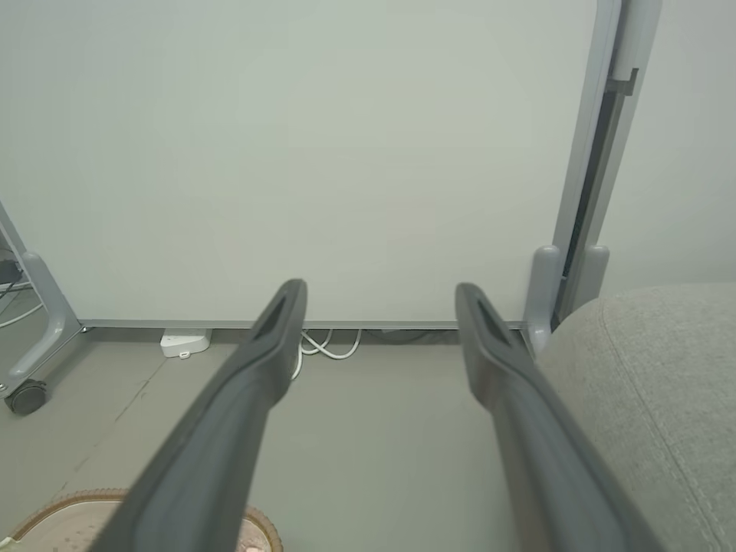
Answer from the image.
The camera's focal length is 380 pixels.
- Find the distance between point x=104, y=284 and the camera. In m, please. Number only.
= 0.75
- the depth at point x=427, y=256? In m, please. Number only.
= 0.64
- does point x=102, y=237 exceed 0.36 meters in distance from the camera
Yes or no?
= Yes.
- please estimate depth for point x=652, y=274
In m, please. Number only.
= 0.61
